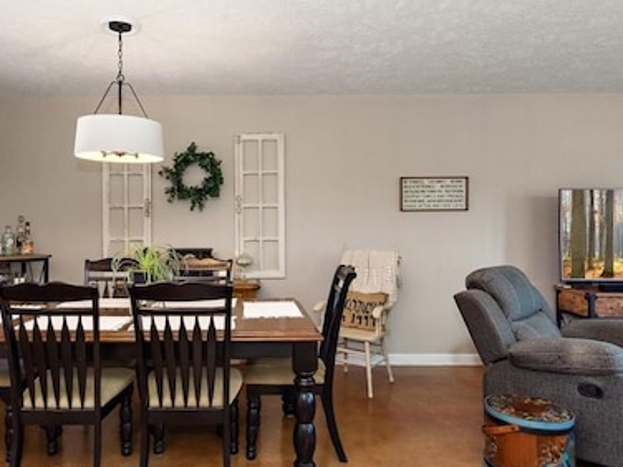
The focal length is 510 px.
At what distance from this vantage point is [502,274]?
138 inches

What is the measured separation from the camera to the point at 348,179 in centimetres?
469

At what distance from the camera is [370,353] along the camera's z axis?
425 centimetres

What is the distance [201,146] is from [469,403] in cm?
295

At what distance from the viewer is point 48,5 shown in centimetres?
247

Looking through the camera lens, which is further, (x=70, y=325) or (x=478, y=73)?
(x=478, y=73)

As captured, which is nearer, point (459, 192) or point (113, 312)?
point (113, 312)

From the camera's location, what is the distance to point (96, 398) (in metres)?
2.17

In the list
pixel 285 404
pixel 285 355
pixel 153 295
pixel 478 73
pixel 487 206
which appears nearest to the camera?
pixel 153 295

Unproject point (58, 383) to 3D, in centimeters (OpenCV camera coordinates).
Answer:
(-112, 66, 214)

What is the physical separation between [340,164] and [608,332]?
91.7 inches

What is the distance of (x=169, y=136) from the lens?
4.46 metres

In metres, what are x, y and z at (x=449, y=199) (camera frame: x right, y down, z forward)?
(1.21, -0.31, 4.78)

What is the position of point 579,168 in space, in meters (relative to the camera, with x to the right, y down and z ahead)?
(2.33, -0.59, 4.89)

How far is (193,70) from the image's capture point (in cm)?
370

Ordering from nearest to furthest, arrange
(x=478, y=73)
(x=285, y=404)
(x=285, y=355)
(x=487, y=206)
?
(x=285, y=355) → (x=285, y=404) → (x=478, y=73) → (x=487, y=206)

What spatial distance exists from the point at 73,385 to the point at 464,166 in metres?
3.79

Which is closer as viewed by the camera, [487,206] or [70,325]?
[70,325]

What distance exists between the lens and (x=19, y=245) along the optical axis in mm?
4159

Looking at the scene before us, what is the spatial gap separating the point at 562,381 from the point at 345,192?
239cm

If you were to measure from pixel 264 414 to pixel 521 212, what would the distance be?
9.71 feet

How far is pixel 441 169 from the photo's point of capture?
4783 mm

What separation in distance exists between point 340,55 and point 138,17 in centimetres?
141
